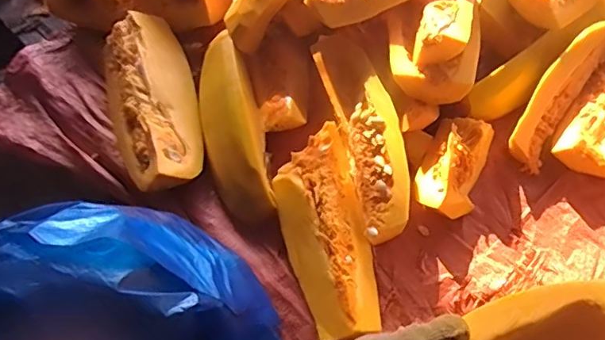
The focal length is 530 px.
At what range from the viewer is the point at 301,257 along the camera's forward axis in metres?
0.45

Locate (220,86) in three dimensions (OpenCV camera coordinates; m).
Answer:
(-0.071, -0.077, 0.501)

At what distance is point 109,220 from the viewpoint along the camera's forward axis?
1.226ft

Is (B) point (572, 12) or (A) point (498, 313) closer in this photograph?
(A) point (498, 313)

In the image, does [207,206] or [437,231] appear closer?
[437,231]

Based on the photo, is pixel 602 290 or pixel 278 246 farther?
pixel 278 246

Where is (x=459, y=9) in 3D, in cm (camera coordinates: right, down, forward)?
(13.6, -14.0, 43.5)

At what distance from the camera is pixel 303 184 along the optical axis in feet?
1.50

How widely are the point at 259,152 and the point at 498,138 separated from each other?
220mm

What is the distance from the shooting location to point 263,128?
1.655ft

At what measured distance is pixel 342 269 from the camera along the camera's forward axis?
16.39 inches

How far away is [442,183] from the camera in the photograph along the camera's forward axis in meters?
0.43

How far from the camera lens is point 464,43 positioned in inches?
16.73

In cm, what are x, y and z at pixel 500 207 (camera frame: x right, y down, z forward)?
(17.3, 3.3, 43.8)

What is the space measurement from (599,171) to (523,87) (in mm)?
100

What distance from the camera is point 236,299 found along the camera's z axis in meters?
0.39

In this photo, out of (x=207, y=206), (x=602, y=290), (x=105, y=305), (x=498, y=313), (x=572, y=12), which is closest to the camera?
(x=602, y=290)

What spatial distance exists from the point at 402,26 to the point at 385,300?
245 mm

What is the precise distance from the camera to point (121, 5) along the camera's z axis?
23.59 inches

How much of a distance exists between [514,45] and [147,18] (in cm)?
36.9

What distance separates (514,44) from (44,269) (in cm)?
40.9

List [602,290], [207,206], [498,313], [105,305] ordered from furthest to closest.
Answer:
[207,206] > [105,305] > [498,313] > [602,290]

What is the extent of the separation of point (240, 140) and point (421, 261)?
18.9cm
